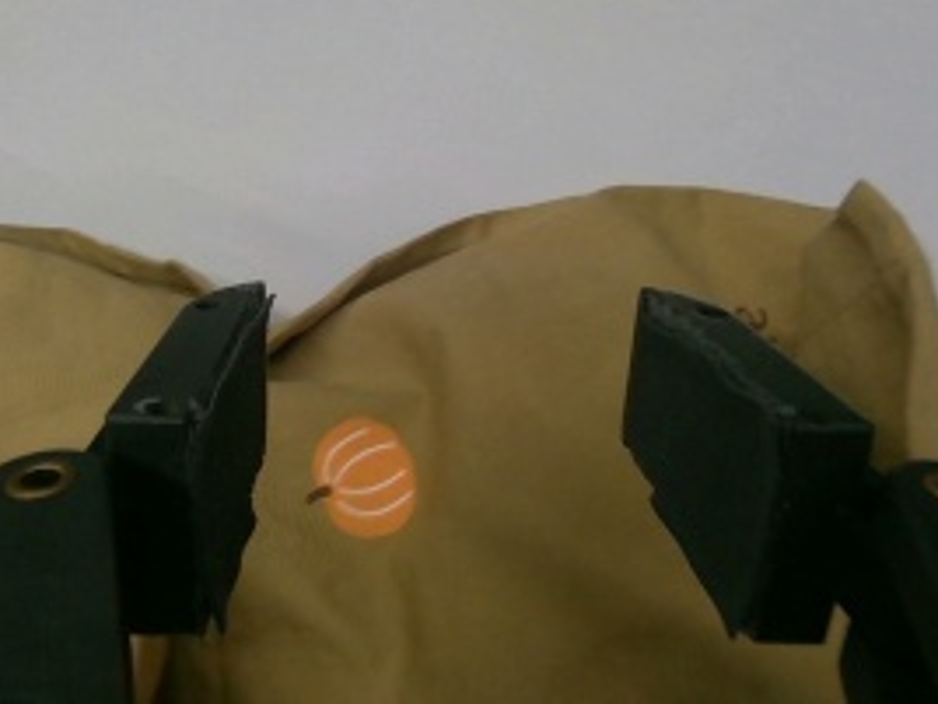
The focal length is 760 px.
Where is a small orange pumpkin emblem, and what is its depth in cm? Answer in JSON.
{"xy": [365, 478], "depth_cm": 17.4}
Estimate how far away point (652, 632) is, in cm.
15.2
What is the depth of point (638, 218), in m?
0.20
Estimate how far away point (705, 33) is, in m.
0.27
